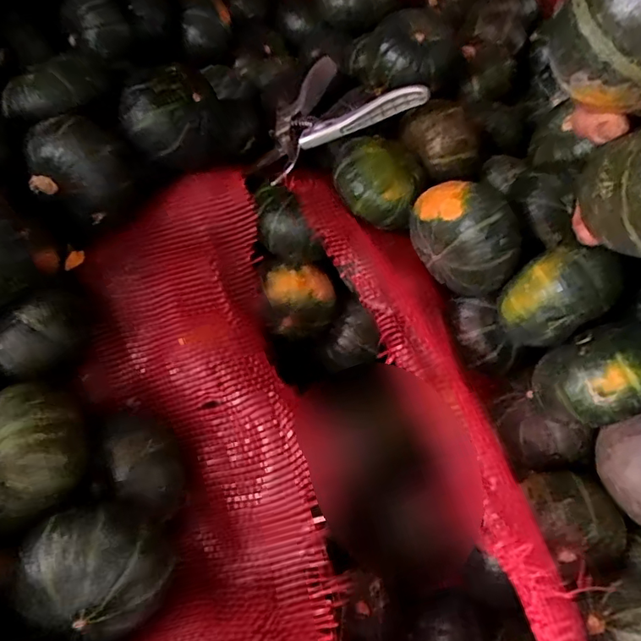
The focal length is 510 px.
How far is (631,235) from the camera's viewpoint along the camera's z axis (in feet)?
0.786

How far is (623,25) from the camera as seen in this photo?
8.07 inches

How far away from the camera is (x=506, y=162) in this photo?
507 millimetres

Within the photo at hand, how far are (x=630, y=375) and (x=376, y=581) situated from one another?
0.965ft

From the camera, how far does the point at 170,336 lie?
0.412 meters

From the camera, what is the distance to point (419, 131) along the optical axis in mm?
481

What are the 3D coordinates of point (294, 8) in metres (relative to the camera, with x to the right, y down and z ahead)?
(-0.034, -0.407, 0.664)

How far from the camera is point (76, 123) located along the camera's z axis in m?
0.407

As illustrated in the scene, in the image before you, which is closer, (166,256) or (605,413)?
(605,413)

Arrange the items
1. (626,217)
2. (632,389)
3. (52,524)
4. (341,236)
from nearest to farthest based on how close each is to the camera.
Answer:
1. (626,217)
2. (52,524)
3. (632,389)
4. (341,236)

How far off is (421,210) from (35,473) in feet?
1.082

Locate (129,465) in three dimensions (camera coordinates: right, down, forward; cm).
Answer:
(-13.5, 10.3, 36.0)

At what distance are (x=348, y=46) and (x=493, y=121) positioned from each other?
264mm

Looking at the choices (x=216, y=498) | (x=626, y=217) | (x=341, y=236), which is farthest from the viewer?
(x=341, y=236)

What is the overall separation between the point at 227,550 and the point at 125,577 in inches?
3.41

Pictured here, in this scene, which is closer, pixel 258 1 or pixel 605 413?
pixel 605 413

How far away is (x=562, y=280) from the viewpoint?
0.370 meters

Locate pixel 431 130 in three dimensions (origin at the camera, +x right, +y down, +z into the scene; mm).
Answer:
(104, -177, 474)

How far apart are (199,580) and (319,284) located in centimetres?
26.3

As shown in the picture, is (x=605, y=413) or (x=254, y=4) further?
(x=254, y=4)

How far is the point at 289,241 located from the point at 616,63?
0.281 meters

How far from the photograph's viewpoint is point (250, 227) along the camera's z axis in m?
0.450

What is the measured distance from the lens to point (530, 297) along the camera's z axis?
383 mm
